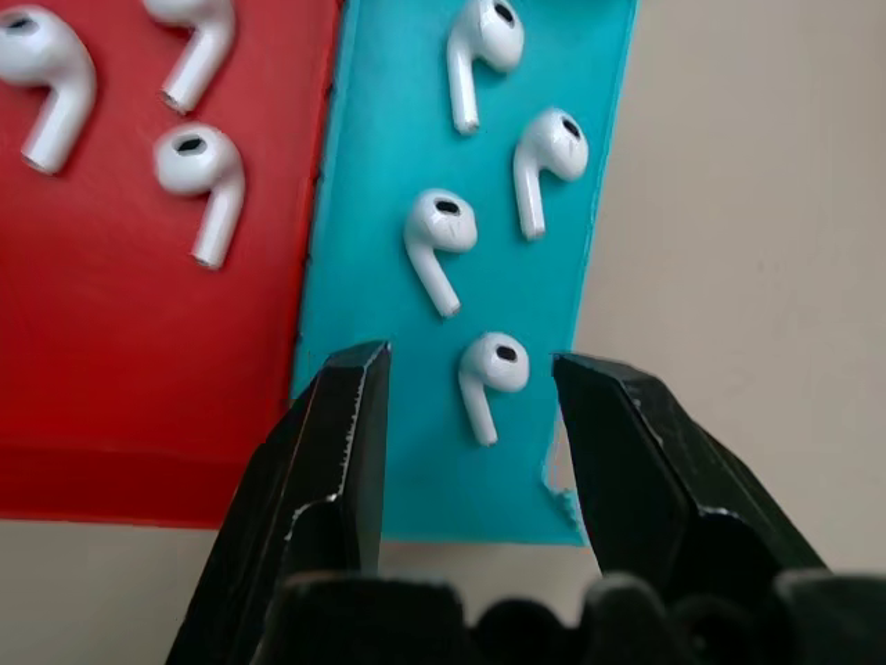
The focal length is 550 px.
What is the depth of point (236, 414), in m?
0.134
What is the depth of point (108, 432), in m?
0.129
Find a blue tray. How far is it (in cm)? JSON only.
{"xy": [395, 146], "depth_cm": 13.4}
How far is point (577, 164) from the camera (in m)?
0.135
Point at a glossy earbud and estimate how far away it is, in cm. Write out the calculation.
Position in the image: (195, 158)
Opposite edges: (179, 126), (231, 236)
Apparent size = sqrt((231 - 179)^2 + (236 - 126)^2) = 122 px
Physical size: about 2.5 cm
Depth = focal length * physical size / apparent size = 550 * 2.5 / 122 = 11.3 cm
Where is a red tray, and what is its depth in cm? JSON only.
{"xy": [146, 360], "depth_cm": 12.9}
